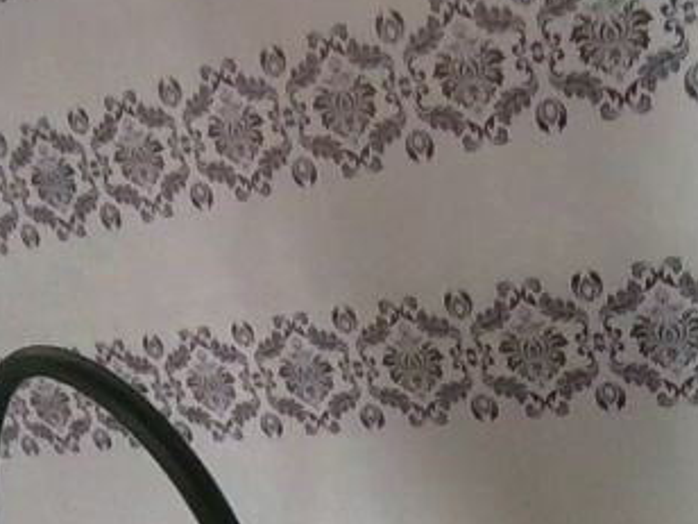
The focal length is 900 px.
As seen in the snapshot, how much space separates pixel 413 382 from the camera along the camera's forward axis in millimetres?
461

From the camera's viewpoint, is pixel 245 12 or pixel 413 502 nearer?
pixel 245 12

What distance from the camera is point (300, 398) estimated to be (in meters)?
0.485

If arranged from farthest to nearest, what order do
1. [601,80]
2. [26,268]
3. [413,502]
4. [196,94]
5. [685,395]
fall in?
[26,268] > [413,502] > [196,94] > [685,395] > [601,80]

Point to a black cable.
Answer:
[118,393]

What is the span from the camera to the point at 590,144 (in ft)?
1.313

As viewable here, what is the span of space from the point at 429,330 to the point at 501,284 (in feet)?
0.143

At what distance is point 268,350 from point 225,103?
0.134m

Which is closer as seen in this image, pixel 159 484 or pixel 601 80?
pixel 601 80

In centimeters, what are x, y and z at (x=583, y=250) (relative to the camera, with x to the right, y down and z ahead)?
(10.4, -0.5, 41.5)

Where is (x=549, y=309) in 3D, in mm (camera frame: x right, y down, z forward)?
(92, 22, 427)

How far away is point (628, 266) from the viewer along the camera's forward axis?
41.1 centimetres

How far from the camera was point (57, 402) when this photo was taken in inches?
21.31

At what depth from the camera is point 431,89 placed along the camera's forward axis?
0.414 m

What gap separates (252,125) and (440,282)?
12.1 centimetres

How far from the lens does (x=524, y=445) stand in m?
0.452

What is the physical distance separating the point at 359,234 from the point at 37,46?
0.664 feet

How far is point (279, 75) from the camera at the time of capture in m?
0.433
